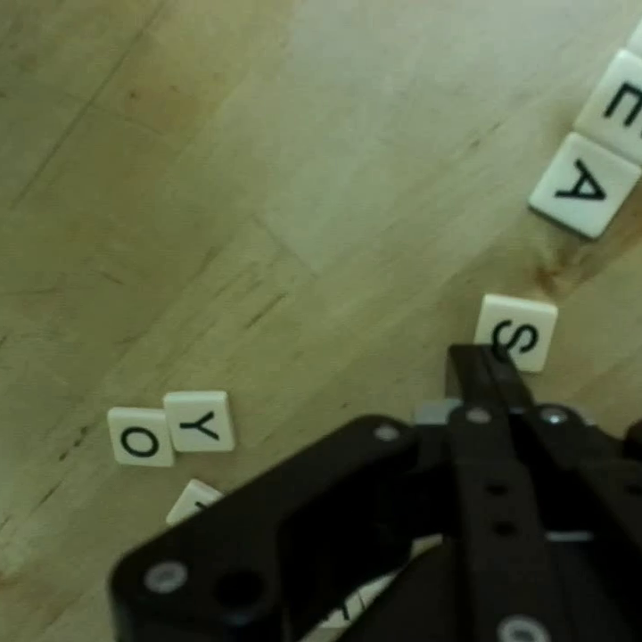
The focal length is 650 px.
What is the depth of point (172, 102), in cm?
15.8
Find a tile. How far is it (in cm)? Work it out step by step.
Pixel: (590, 176)
Edge pixels: (562, 224), (607, 150)
Size in the image = sqrt((607 - 562)**2 + (224 - 150)**2) = 87 px
Physical size ~ 1.9 cm
Depth = focal length * physical size / size in the image = 650 * 1.9 / 87 = 14.2 cm
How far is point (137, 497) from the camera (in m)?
0.210
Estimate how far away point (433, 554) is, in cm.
9.3
